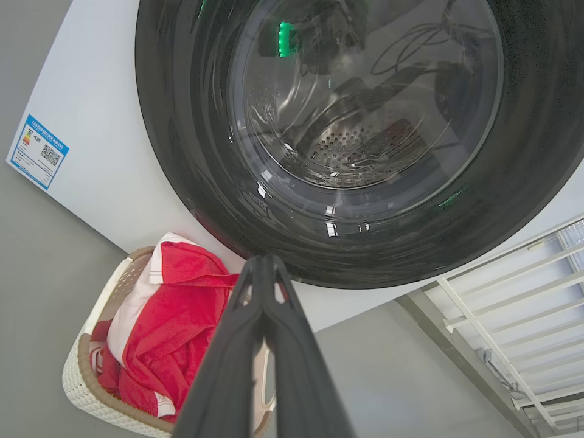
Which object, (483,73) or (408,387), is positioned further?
(408,387)

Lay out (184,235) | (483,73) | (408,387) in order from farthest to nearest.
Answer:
(408,387), (184,235), (483,73)

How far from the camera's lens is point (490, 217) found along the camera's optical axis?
0.347m

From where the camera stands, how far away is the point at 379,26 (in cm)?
30.2

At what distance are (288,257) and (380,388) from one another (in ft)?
2.560

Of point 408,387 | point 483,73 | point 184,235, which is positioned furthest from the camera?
point 408,387

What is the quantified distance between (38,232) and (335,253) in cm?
44.7

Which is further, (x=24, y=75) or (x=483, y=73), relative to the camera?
(x=24, y=75)

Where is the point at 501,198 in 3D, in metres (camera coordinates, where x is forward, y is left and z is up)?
(0.335, -0.228, 0.023)

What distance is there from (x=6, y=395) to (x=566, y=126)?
25.77 inches

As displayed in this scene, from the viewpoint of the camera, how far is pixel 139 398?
33.1 centimetres

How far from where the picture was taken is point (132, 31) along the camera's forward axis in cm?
28.8

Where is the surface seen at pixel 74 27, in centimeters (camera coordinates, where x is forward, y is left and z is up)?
(29.2, 23.5, 20.7)

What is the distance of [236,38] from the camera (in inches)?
11.58

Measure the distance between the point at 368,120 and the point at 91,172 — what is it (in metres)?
0.385

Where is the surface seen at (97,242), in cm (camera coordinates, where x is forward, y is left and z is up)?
(48.5, 33.3, -4.1)

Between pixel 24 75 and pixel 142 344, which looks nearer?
pixel 142 344

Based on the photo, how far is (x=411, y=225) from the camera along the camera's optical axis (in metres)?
0.377

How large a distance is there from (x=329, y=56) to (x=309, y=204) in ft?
0.607

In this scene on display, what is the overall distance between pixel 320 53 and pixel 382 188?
7.26 inches

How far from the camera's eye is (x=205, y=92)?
0.305 m

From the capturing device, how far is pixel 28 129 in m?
0.372

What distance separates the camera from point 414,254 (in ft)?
1.275
